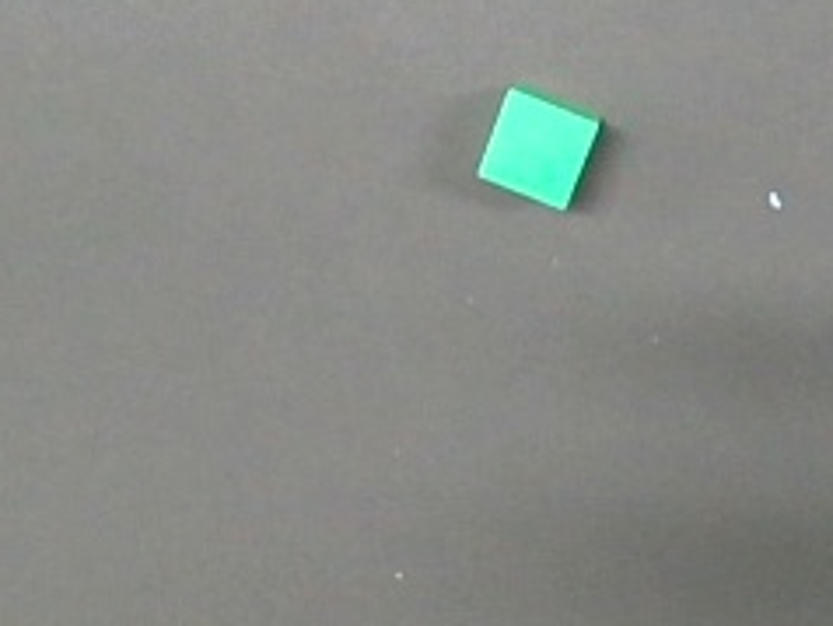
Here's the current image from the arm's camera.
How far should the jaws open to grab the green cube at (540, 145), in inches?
Approx. 1.5 inches

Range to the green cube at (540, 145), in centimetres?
Approx. 51.1 centimetres

